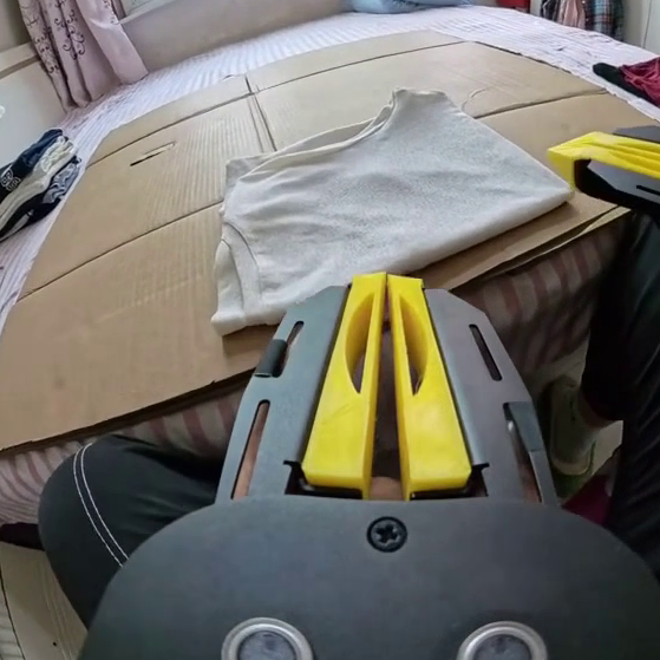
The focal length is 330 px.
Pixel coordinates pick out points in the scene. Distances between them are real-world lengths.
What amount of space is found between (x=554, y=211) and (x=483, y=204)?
10.1cm

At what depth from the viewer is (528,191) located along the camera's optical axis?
0.342m

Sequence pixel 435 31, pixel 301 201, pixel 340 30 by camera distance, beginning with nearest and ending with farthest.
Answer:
pixel 301 201 < pixel 435 31 < pixel 340 30

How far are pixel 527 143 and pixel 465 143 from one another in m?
0.120

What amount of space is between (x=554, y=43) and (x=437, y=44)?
533 millimetres

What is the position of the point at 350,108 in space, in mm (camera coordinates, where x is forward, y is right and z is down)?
(606, 31, -469)

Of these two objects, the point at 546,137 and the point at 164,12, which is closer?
the point at 546,137

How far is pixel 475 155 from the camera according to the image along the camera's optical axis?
0.399 meters

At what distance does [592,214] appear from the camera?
32.4 cm

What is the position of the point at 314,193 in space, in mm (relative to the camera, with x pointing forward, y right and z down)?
(421, -24, -182)

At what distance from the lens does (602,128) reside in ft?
1.336

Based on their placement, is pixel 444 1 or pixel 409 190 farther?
pixel 444 1

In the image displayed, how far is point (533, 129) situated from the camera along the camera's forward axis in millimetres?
437

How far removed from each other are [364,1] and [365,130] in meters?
1.995

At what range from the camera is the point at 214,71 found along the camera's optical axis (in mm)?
1252

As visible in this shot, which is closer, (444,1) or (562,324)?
(562,324)

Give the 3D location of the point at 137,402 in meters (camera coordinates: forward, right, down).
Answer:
(0.335, -0.211, 0.083)

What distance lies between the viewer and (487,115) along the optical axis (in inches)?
19.26

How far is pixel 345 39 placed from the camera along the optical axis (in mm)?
1127

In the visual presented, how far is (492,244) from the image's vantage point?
0.341m

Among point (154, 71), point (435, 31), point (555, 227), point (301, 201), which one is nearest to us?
point (555, 227)

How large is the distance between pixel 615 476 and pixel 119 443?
2.193 ft

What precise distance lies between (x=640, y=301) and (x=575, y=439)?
0.520 metres
